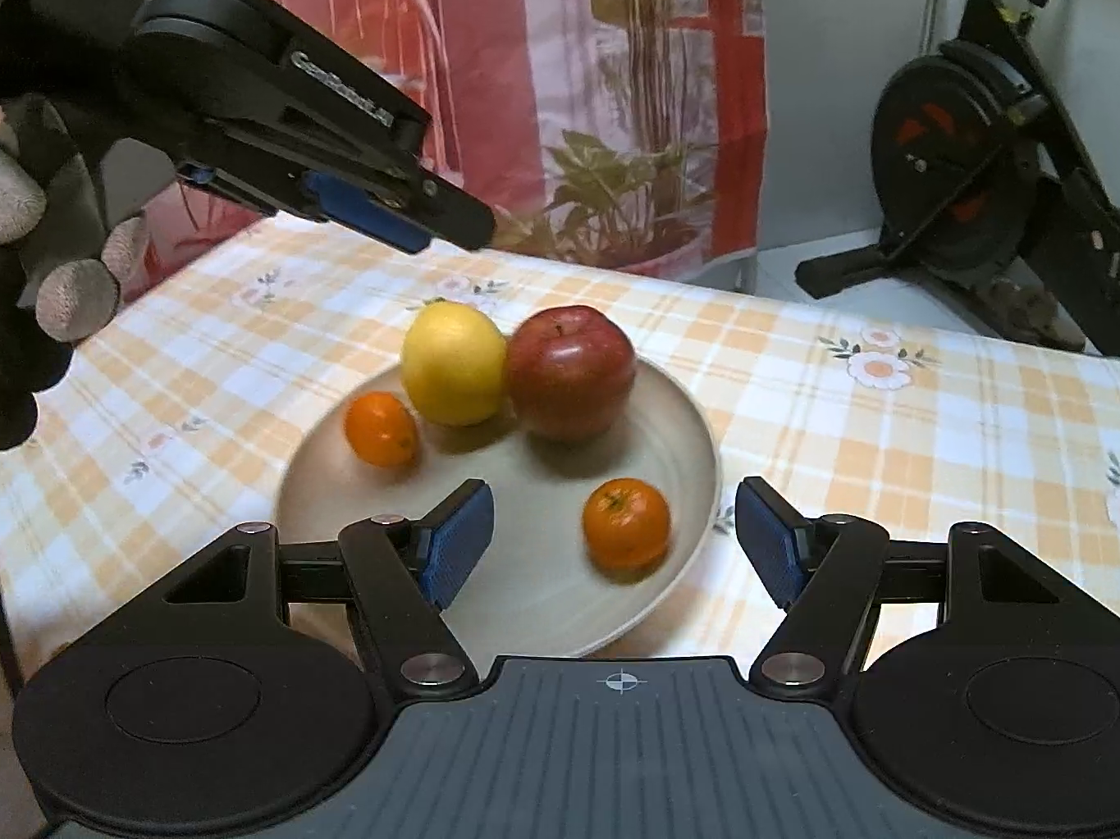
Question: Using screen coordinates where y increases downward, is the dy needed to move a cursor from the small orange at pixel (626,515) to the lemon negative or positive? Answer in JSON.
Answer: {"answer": "negative"}

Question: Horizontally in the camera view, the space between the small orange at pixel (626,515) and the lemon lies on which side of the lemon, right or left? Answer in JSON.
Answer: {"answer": "right"}

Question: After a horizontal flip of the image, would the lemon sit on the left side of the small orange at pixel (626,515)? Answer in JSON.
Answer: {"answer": "no"}

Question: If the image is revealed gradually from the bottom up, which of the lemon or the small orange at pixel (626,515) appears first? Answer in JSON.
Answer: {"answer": "the small orange"}

